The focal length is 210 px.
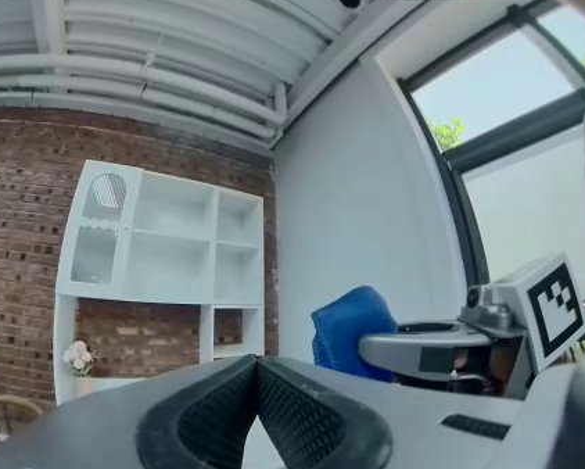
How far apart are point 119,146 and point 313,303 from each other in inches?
64.34

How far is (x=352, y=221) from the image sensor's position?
1151 millimetres

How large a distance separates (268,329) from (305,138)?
144.8 centimetres

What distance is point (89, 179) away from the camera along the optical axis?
0.669 m

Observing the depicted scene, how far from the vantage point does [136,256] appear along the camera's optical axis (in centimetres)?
90.4

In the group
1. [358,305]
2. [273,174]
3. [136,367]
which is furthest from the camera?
[273,174]

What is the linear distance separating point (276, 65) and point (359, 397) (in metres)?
1.865

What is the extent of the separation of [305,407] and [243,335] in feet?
4.058

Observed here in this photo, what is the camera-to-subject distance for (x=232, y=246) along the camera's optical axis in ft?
3.576

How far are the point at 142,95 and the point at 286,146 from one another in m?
1.156

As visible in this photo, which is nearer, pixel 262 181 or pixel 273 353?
pixel 273 353

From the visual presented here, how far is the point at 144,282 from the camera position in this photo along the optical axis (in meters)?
0.899

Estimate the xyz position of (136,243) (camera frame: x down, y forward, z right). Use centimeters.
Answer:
(3.2, 91.2, -81.7)

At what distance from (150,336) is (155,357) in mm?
125

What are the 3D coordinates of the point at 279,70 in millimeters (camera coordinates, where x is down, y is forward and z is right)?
(-1252, 1403, -51)

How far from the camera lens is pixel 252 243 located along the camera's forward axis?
1.209 metres

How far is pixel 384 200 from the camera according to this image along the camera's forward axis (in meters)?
1.023

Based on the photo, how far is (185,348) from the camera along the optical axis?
3.239 feet

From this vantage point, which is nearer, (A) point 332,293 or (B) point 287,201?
(A) point 332,293

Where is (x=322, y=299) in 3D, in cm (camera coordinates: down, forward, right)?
(37.5, 120.1, 18.2)

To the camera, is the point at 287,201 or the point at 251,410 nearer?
the point at 251,410

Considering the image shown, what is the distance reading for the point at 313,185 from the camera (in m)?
1.426

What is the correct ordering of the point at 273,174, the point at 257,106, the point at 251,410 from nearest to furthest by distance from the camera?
the point at 251,410 < the point at 257,106 < the point at 273,174
